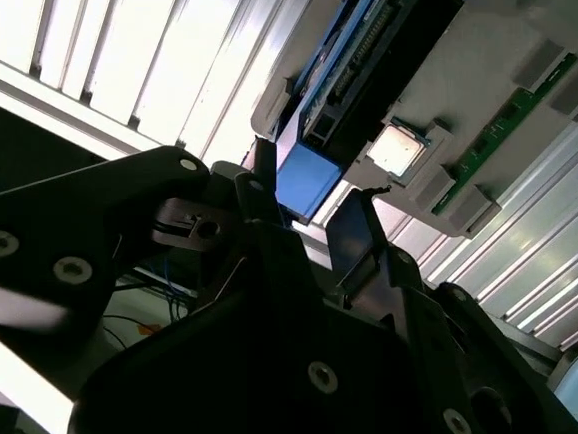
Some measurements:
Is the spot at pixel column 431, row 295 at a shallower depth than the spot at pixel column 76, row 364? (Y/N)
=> N
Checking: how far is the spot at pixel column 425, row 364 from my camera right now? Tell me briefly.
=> Roughly 0.076 meters.
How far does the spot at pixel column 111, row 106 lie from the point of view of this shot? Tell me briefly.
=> Close to 0.302 meters.
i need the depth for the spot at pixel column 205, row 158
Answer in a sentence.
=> The camera is 0.324 meters from the spot at pixel column 205, row 158.
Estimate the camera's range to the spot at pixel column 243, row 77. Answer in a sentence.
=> It's about 0.289 meters away.
